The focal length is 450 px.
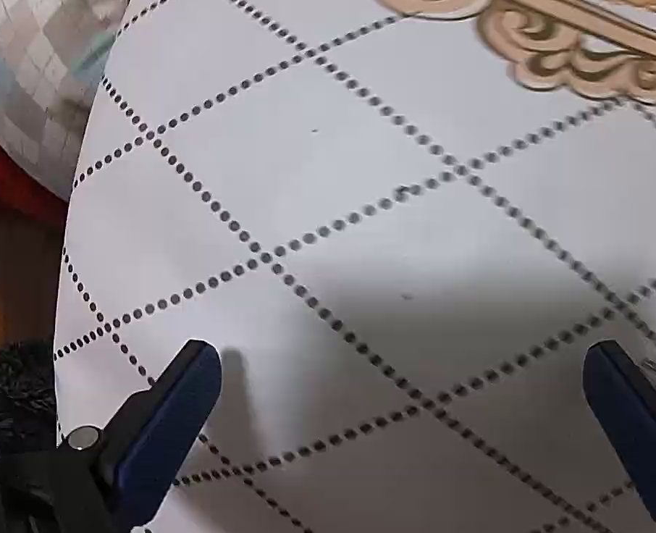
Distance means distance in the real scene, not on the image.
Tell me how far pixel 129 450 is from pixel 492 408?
0.308ft

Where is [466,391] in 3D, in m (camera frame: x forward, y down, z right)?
(0.118, 0.036, 0.038)

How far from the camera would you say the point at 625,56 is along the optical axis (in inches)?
4.39

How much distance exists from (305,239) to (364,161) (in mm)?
29

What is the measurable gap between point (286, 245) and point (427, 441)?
2.77 inches

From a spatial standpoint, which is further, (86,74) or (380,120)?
(86,74)

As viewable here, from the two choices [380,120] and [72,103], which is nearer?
[380,120]

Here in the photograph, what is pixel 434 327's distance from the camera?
0.396 ft

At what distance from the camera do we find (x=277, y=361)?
129mm

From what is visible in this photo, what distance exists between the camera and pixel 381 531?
0.120 metres

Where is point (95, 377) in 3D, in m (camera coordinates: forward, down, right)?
(0.143, 0.042, -0.085)

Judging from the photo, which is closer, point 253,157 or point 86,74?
point 253,157

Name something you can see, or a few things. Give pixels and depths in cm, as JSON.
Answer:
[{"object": "bench", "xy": [360, 171], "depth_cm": 12.8}]

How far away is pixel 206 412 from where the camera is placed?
0.111 metres

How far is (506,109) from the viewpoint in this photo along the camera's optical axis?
0.120 metres

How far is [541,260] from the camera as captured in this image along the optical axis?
11.5 centimetres

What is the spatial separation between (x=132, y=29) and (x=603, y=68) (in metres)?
0.180

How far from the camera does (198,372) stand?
0.107 m
